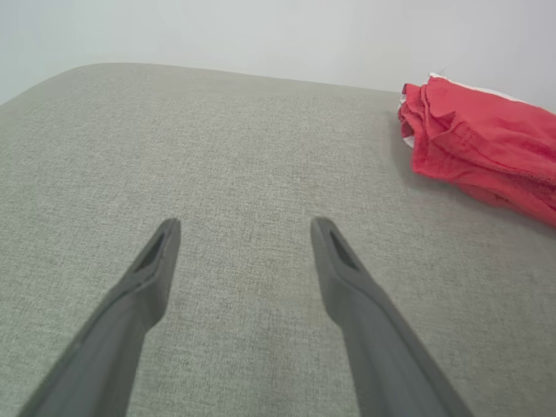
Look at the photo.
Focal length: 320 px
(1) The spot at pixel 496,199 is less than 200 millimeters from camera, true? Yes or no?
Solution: No
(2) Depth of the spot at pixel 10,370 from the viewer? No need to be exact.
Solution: About 136 millimeters
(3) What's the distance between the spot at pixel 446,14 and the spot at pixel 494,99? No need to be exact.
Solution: About 349 millimeters
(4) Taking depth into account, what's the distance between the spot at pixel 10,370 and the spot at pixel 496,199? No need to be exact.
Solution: About 326 millimeters
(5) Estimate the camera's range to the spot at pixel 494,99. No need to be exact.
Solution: About 310 millimeters
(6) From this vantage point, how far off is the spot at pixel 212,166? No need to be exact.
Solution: About 250 millimeters
